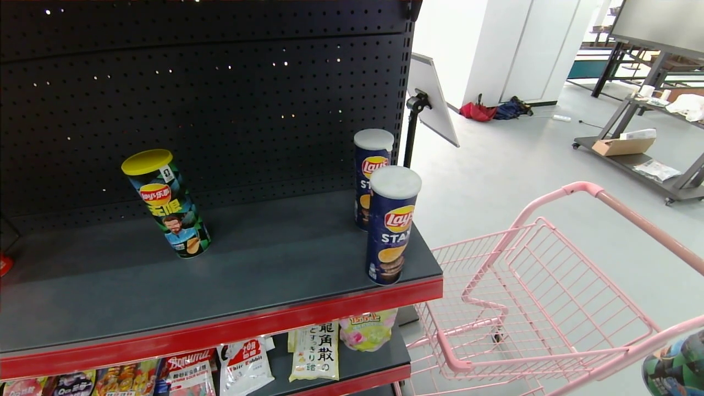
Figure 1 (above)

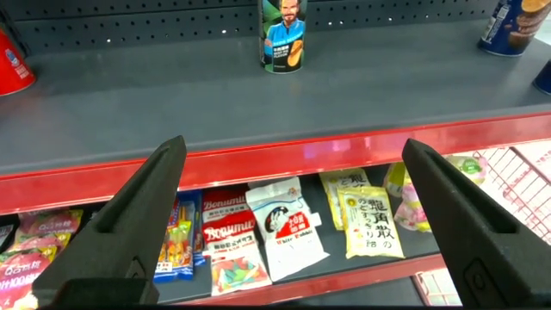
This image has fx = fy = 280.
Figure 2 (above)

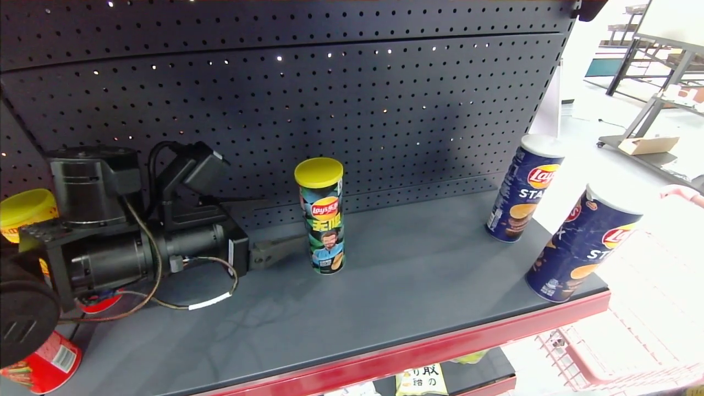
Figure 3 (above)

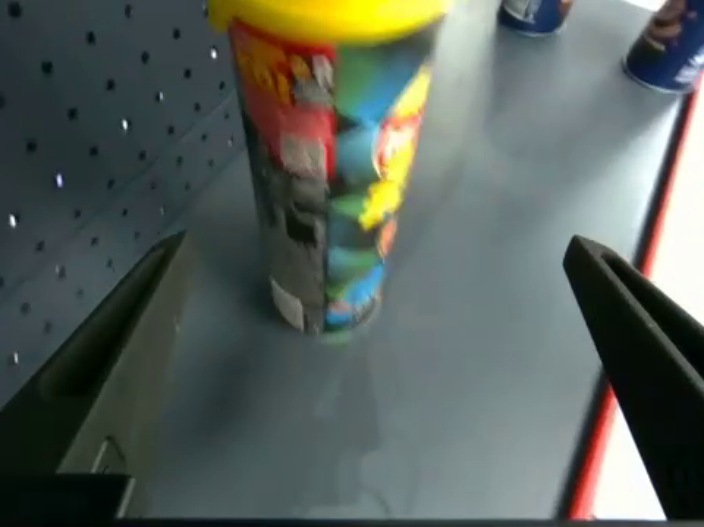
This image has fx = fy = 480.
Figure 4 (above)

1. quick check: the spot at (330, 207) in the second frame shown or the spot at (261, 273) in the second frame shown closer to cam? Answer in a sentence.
The spot at (261, 273) in the second frame shown is nearer the lens.
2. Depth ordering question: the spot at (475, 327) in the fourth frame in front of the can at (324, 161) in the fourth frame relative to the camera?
No.
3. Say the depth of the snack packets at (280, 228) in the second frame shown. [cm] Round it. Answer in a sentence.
Its depth is about 67 centimetres.
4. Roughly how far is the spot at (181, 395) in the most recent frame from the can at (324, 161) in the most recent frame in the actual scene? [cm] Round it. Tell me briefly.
Roughly 19 centimetres in a straight line.
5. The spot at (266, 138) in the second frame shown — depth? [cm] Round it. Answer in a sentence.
It's roughly 31 centimetres from the lens.
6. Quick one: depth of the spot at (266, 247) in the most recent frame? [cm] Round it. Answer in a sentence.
The depth is 25 centimetres.
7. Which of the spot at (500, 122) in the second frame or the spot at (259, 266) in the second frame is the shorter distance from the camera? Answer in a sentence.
The nearer one is the spot at (500, 122) in the second frame.
